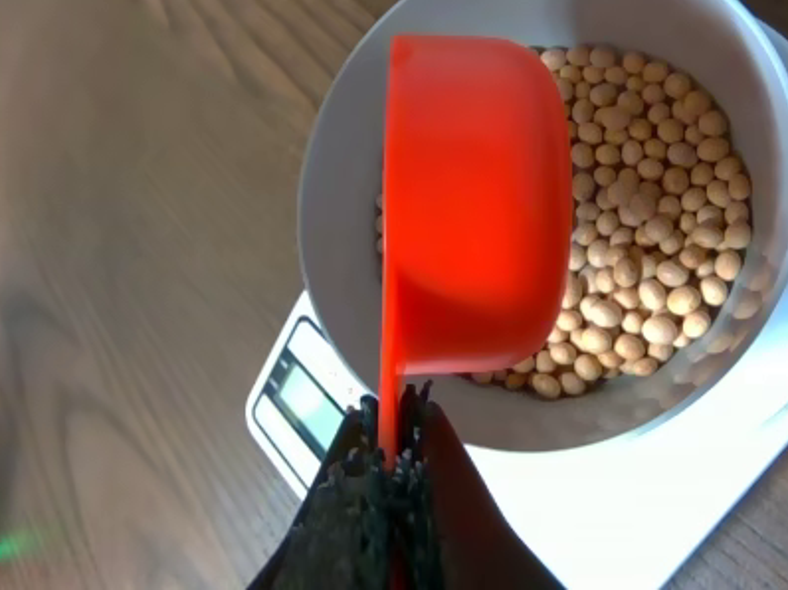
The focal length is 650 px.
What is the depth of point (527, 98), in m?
0.10
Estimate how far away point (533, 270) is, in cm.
9.6
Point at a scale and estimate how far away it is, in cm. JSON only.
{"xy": [622, 499], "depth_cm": 17.9}
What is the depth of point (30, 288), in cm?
41.4
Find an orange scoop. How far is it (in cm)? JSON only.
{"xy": [476, 167], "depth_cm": 9.6}
